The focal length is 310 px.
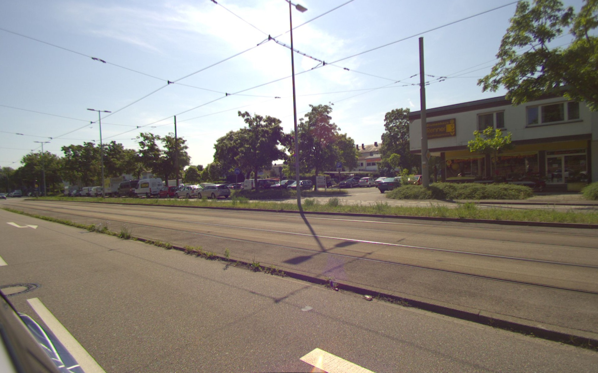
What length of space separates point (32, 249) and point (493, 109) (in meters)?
28.0

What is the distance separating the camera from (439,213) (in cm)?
1034

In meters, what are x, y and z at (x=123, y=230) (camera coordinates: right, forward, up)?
(-6.17, 11.23, -1.59)

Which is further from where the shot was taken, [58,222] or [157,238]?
[58,222]

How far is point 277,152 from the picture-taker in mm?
32330

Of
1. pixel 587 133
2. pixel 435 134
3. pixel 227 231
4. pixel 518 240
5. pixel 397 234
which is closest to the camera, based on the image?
pixel 518 240

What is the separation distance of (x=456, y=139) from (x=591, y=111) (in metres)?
8.11

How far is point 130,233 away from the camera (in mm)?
9803

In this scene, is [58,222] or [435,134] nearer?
[58,222]

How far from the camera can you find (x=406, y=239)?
746cm

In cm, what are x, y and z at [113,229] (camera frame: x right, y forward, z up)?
(-661, 1138, -157)

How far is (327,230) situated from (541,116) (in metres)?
21.7

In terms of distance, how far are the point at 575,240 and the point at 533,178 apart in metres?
17.0

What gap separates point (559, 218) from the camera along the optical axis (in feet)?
27.1

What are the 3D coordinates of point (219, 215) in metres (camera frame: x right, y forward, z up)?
(-3.68, 15.25, -1.44)

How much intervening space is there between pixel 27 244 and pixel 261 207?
9371 millimetres

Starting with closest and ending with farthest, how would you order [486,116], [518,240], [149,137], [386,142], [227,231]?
[518,240] < [227,231] < [486,116] < [149,137] < [386,142]

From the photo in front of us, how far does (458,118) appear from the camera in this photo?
25.3 metres

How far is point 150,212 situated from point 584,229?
1952cm

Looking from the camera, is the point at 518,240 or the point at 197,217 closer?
the point at 518,240

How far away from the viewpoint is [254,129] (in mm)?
32566

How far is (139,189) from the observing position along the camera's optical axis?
43917 millimetres

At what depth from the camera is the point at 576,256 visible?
5309mm
